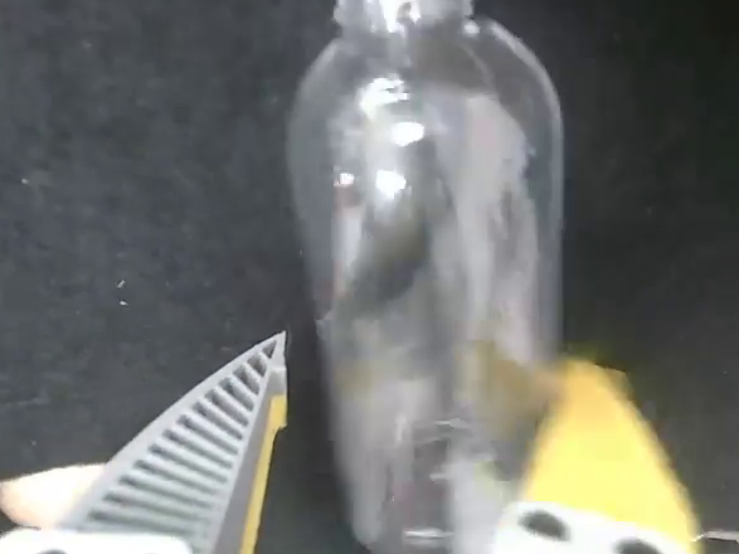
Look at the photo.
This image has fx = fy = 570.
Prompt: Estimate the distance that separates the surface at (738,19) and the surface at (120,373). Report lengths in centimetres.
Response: My estimate is 15.6 centimetres.

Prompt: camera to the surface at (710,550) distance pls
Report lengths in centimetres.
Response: About 18.0 centimetres.

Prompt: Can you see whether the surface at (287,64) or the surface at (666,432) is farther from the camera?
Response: The surface at (666,432), by depth.

